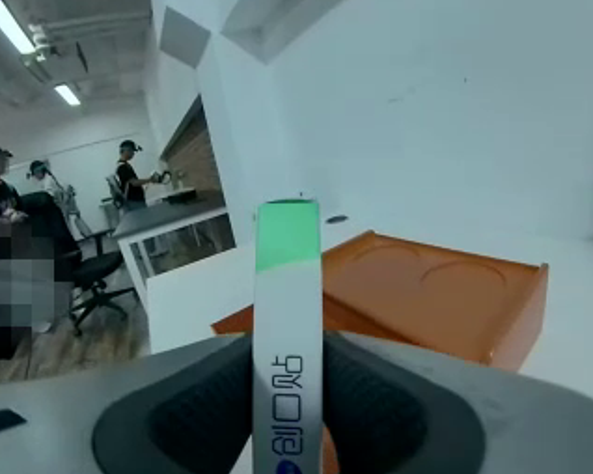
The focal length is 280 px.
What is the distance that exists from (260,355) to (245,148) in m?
1.06

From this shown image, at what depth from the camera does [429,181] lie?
614 mm

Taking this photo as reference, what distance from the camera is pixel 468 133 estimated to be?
48.7cm

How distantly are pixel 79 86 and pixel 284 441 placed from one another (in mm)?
6637

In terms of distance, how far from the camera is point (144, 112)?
5.03 metres

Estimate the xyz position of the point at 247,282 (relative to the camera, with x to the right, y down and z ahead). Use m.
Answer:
(-0.097, 0.092, 0.559)

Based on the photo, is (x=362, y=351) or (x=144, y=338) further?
(x=144, y=338)

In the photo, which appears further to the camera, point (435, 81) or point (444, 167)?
point (444, 167)

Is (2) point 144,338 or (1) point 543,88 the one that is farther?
(2) point 144,338

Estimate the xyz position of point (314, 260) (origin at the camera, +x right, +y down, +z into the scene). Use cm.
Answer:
(0.6, 0.8, 10.2)

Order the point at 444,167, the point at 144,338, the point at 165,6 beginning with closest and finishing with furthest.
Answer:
the point at 444,167 < the point at 165,6 < the point at 144,338

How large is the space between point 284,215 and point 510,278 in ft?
0.88

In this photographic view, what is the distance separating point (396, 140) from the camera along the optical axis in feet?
2.13

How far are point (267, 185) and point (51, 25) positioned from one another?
3.38 metres

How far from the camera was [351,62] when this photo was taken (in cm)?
66.0

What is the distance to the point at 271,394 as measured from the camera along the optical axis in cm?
9.8

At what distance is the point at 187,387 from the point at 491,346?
21.5cm

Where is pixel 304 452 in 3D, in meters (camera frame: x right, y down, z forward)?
(0.003, 0.080, 0.095)

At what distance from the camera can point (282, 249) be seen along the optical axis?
103 millimetres

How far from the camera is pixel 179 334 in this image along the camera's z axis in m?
0.42

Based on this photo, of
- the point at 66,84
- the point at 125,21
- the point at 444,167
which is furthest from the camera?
the point at 66,84

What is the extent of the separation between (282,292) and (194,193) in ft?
8.18

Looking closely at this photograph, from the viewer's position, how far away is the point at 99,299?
2.29 meters
